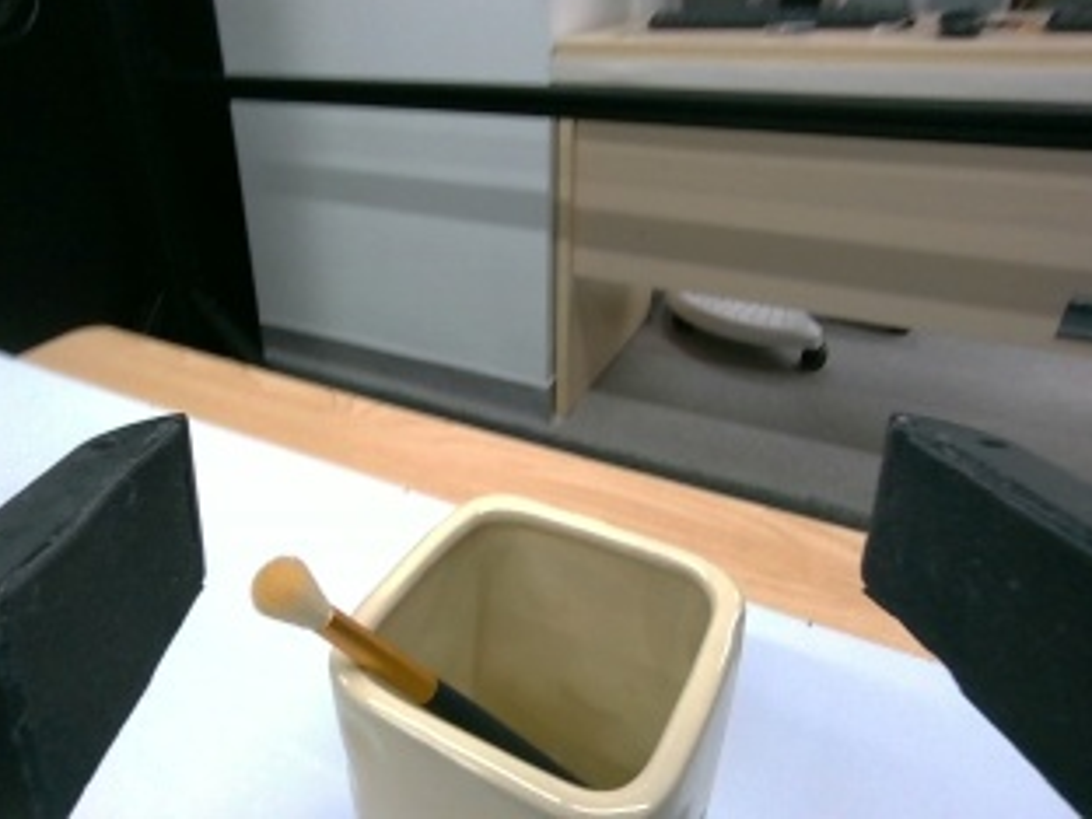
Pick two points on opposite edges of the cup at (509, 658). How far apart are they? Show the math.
Actual size ≈ 9.0 cm
Edge pixels: (330, 658), (736, 658)
Size in pixels = 736 - 330 = 406 px
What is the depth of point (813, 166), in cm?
117.4
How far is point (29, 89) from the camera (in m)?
1.36
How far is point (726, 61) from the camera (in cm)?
113.1
